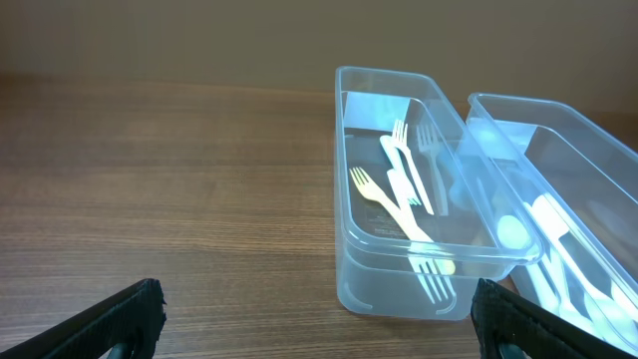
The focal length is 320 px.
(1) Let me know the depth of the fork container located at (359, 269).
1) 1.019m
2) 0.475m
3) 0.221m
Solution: 3
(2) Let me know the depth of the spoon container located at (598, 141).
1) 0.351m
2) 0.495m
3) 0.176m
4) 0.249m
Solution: 1
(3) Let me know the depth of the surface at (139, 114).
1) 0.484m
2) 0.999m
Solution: 1
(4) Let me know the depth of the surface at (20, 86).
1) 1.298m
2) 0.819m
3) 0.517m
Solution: 3
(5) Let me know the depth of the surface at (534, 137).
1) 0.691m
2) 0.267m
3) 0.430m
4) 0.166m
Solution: 3
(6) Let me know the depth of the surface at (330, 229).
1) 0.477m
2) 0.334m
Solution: 2
